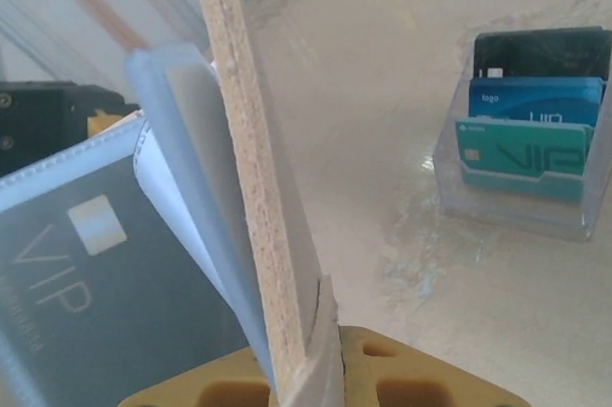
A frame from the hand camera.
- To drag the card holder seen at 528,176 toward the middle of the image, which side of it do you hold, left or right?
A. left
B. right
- A
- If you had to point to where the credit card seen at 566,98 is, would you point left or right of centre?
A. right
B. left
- A
